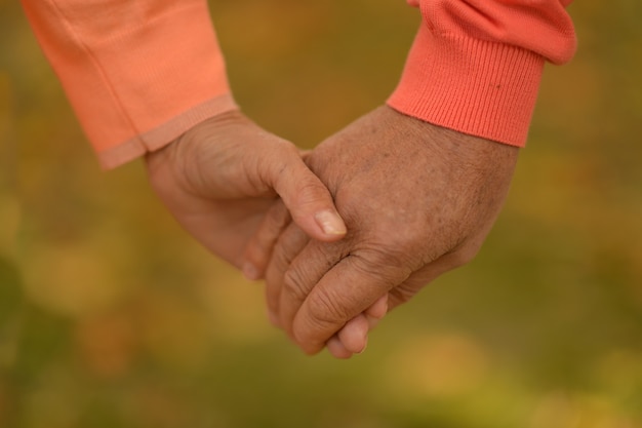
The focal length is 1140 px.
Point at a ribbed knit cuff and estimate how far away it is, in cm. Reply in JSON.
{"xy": [470, 86], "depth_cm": 66.2}
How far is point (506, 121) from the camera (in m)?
0.668
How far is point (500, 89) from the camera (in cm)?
66.3
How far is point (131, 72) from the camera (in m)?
0.738
